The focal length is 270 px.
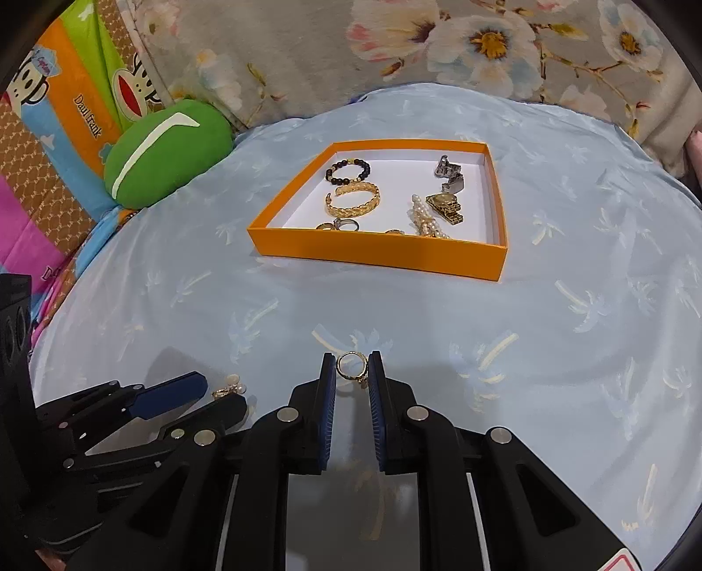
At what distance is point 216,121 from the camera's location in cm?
50.3

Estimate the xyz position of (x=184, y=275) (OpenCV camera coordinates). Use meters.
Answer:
(-0.184, -0.022, 0.254)

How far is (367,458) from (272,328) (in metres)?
0.109

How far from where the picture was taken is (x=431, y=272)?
0.189 m

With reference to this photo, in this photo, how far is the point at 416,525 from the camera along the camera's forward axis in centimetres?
9.1

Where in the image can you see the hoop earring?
(351,368)

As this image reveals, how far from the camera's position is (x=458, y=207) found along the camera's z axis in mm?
215

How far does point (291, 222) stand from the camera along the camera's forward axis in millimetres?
268

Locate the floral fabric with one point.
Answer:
[439,48]

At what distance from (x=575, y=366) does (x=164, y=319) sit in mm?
330

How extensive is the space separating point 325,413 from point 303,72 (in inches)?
23.86

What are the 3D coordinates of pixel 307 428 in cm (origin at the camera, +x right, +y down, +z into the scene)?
(-1.4, 4.0, 7.5)

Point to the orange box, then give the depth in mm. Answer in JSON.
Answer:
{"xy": [377, 255], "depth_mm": 194}

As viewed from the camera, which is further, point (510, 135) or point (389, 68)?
point (389, 68)

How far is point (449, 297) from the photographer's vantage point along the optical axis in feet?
0.568

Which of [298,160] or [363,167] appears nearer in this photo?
[363,167]

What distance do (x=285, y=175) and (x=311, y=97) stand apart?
278mm

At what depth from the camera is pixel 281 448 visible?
0.065 metres

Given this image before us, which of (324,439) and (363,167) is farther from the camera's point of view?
(363,167)

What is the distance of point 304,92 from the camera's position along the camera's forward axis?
0.458 m
